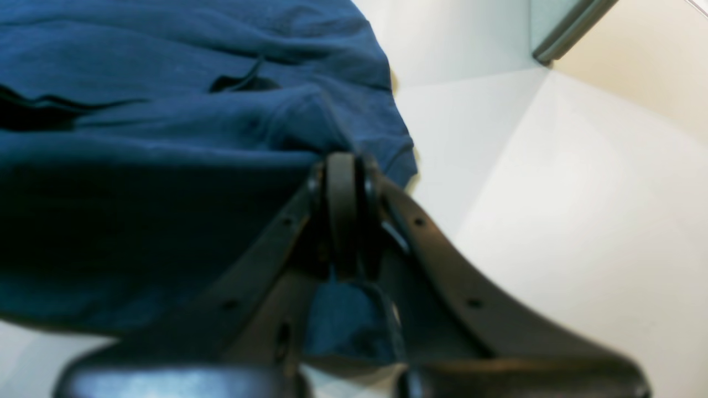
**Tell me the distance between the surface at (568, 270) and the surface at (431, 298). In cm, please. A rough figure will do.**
23

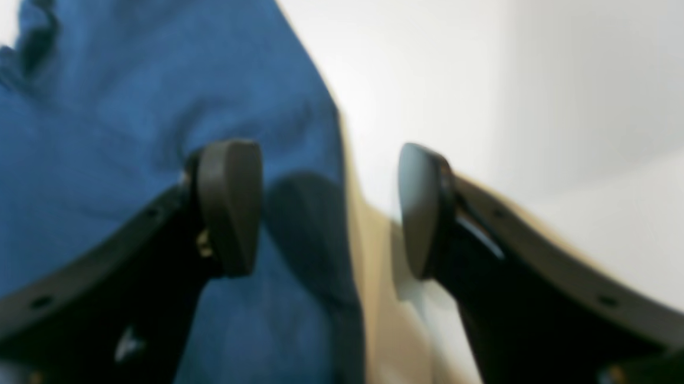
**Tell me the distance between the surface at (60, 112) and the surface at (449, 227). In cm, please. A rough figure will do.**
23

